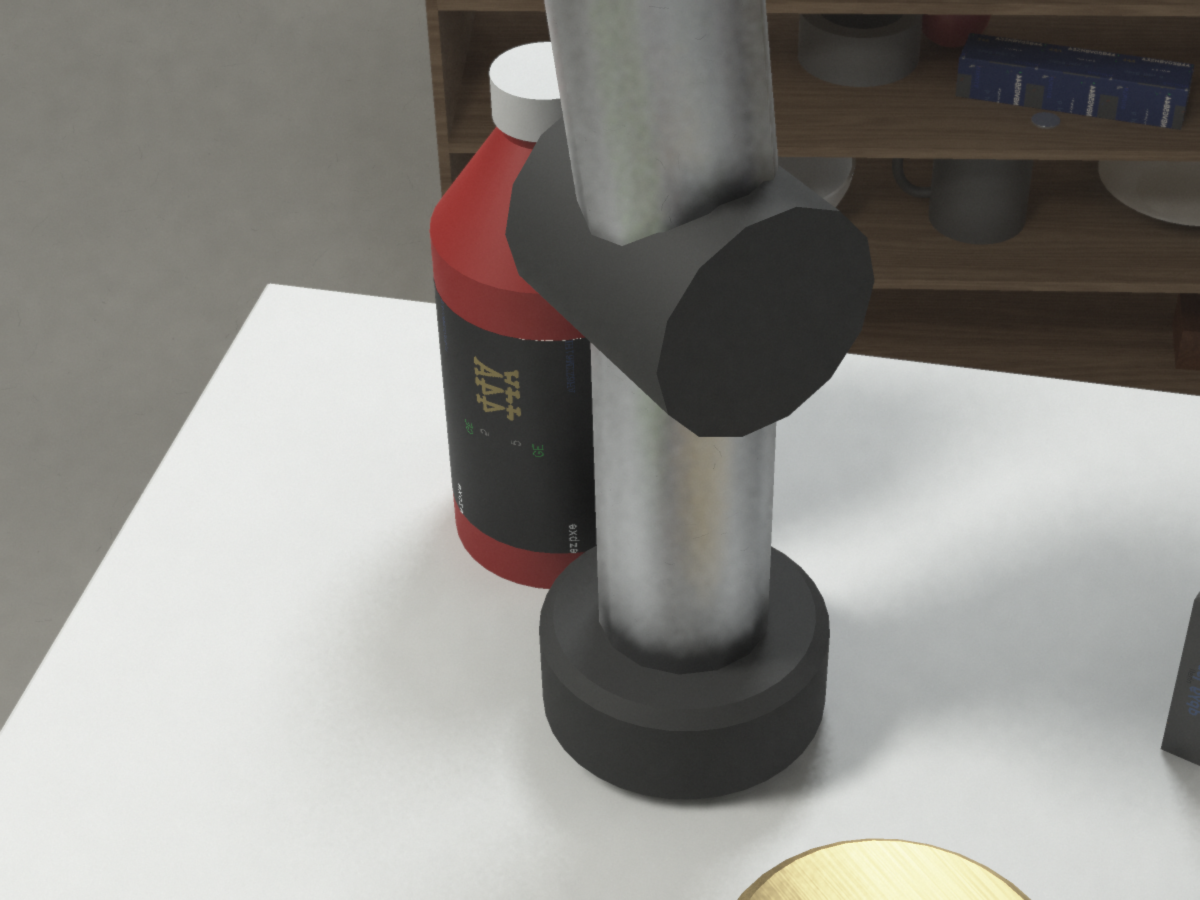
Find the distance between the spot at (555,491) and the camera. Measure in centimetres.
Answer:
It's about 60.4 cm away.
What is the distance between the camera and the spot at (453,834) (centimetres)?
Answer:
It's 55.9 cm away.
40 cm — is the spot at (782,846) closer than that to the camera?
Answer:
No.
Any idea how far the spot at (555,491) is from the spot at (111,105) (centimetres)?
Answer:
About 216.4 cm.
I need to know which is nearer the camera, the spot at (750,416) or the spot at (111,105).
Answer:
The spot at (750,416) sits closer.
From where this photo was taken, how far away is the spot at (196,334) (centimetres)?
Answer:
About 226.3 cm.
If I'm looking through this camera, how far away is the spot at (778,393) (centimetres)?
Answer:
It's 48.9 cm away.
